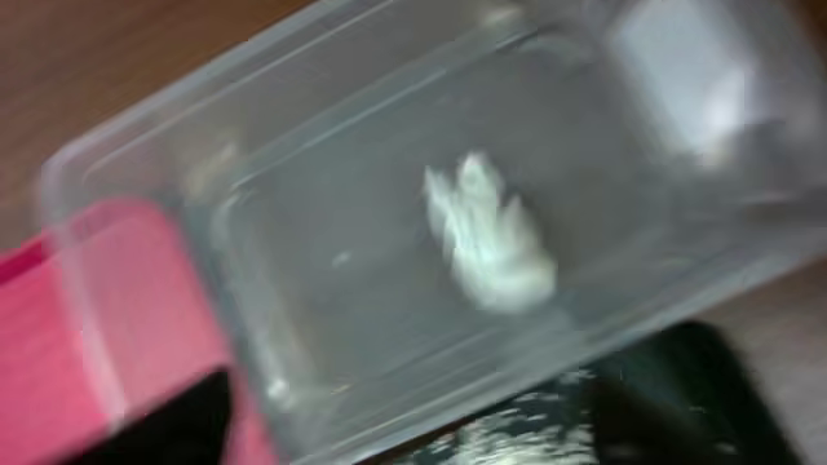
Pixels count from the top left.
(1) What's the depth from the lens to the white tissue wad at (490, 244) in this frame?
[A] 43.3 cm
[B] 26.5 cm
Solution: [B]
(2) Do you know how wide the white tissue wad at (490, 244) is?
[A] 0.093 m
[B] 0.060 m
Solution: [B]
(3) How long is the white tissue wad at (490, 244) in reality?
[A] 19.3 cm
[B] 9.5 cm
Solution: [B]
